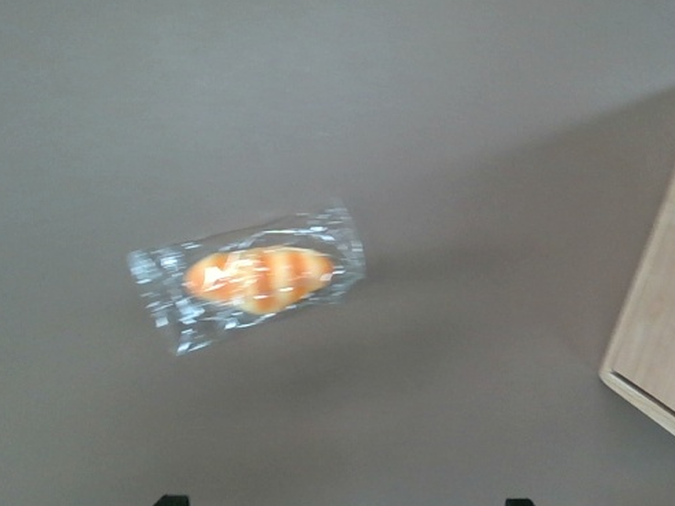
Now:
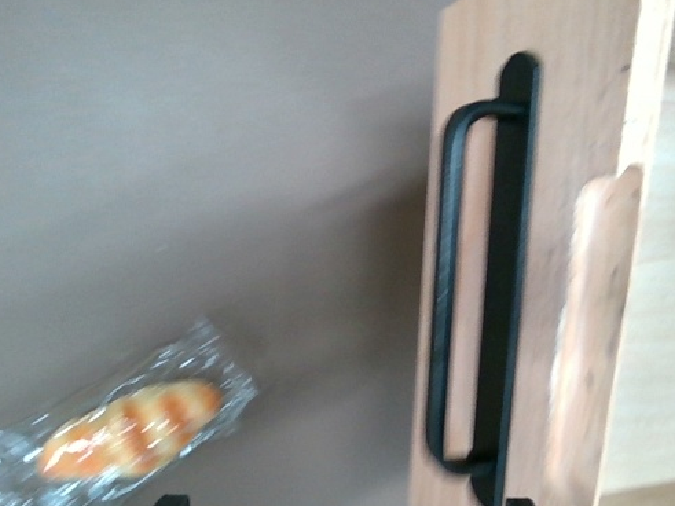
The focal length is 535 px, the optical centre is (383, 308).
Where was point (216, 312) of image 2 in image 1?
[350, 197]
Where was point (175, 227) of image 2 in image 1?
[337, 116]
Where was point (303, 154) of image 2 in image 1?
[455, 82]
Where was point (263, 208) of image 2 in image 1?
[410, 119]
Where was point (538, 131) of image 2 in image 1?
moved
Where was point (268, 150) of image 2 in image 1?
[427, 71]
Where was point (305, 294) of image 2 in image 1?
[426, 204]
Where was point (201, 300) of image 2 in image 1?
[341, 183]
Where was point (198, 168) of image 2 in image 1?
[368, 72]
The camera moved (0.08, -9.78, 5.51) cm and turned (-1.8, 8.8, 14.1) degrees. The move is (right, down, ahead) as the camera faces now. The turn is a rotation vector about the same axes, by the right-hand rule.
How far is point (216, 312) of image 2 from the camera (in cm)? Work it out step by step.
Same point in image 1: (350, 197)
Lens distortion: small
Corrected for the turn = (350, 197) rotated by (1.8, -8.8, -14.1) degrees = (237, 198)
Shift in y = 198 - 312 = -114 px
Pixels from centre = 198 - 308 = -110 px
Depth = (focal length * move down - pixels from centre * move ahead) / shift = (535 * (-9.78) - (-110) * 5.51) / (-114) = (-5232.3 - (-606.1)) / (-114) = -4626.2 / (-114) = 40.6 cm
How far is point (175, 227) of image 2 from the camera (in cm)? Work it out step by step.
Same point in image 1: (337, 116)
Lens distortion: small
Corrected for the turn = (337, 116) rotated by (1.8, -8.8, -14.1) degrees = (202, 119)
Shift in y = 119 - 227 = -108 px
Pixels from centre = 119 - 308 = -189 px
Depth = (focal length * move down - pixels from centre * move ahead) / shift = (535 * (-9.78) - (-189) * 5.51) / (-108) = (-5232.3 - (-1041.39)) / (-108) = -4190.91 / (-108) = 38.8 cm
